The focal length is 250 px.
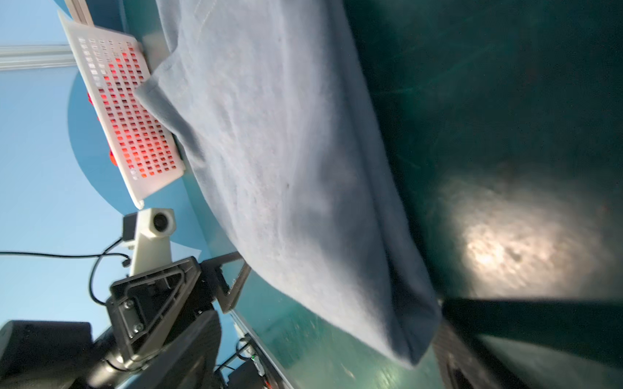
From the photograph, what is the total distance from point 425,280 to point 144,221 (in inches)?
11.81

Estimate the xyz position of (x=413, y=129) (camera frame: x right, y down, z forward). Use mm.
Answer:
(32, -19, 76)

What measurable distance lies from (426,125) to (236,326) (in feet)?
2.29

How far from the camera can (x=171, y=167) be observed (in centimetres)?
52.9

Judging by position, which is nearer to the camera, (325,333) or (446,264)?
(446,264)

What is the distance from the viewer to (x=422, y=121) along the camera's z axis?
0.240 feet

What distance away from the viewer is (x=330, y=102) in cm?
7.8

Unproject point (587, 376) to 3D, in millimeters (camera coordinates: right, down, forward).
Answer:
(69, 43, 59)

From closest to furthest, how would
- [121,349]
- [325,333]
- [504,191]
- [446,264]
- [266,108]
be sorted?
[504,191]
[446,264]
[266,108]
[325,333]
[121,349]

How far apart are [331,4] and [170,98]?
0.18 m

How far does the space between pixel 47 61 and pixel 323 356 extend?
2.799ft

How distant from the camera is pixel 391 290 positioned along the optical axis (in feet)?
0.28

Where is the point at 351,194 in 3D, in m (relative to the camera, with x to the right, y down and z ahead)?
(0.013, 0.000, 0.080)

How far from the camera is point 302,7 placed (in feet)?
0.25

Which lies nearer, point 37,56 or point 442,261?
point 442,261

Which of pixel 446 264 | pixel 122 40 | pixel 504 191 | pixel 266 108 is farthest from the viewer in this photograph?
pixel 122 40

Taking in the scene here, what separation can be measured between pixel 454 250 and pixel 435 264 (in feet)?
0.03

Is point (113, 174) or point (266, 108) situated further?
point (113, 174)

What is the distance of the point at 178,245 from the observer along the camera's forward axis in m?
0.69

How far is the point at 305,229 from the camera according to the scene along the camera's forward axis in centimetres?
9.5

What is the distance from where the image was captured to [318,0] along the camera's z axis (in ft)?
0.24

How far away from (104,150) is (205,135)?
64.8 cm

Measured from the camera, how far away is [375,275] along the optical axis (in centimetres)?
8.0
